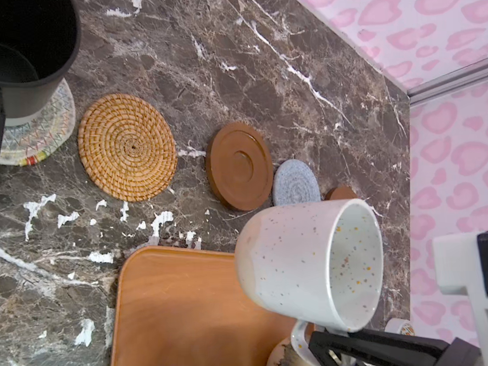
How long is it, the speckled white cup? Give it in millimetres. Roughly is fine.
118 mm

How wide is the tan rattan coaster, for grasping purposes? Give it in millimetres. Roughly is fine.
103 mm

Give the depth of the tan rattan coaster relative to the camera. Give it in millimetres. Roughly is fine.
311 mm

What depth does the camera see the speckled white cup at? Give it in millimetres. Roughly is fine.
202 mm

